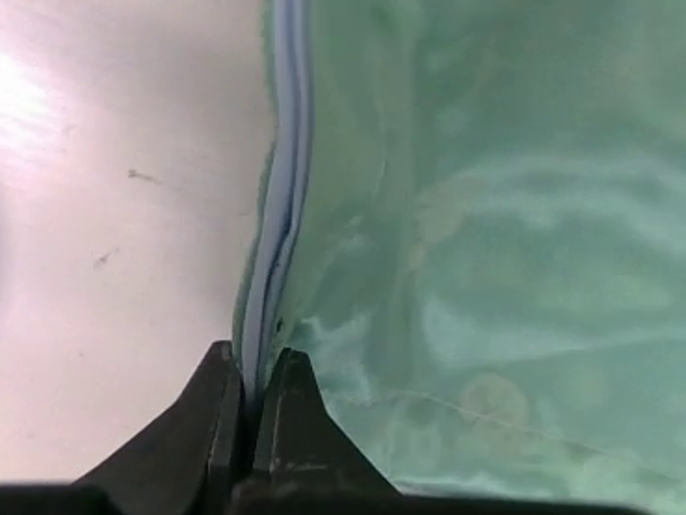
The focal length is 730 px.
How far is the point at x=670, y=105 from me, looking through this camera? 7.0 inches
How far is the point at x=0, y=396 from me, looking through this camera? 7.9 inches
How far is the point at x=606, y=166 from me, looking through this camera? 7.3 inches
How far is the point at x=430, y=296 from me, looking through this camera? 7.9 inches
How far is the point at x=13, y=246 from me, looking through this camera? 6.8 inches
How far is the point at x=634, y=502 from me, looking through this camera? 10.3 inches
